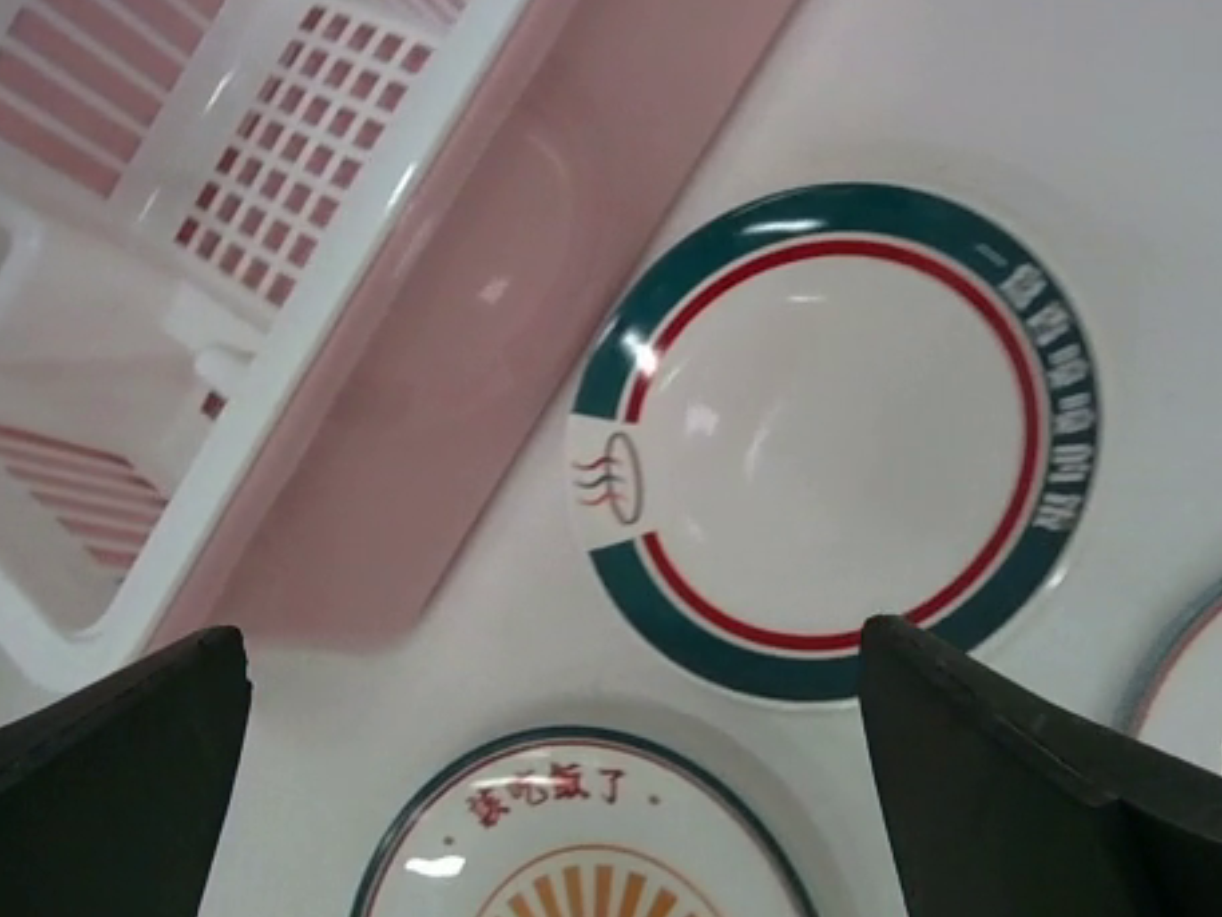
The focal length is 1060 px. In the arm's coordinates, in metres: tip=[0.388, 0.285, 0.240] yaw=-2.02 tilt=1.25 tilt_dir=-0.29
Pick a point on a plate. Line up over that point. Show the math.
Plate: pixel (835, 413)
Spot straight below the gripper: (860, 772)
Error right in the image ≈ 0.004 m
Error up in the image ≈ 0.118 m
Image right, in the arm's axes = (cos(yaw), sin(yaw)) = (cos(-2.02), sin(-2.02)) = (-0.434, -0.901)
Image up, in the arm's axes = (-sin(yaw), cos(yaw)) = (0.901, -0.434)
Move = error right × image right + error up × image up = 0.004 × (-0.434, -0.901) + 0.118 × (0.901, -0.434) = (0.105, -0.055) m
New position = tip + move = (0.388, 0.285) + (0.105, -0.055) = (0.493, 0.230) m
Length of the move = √(0.105² + (-0.055)²) = 0.119 m
Already lined up (within 0.02 m)? 0.119 ≥ 0.02, so no
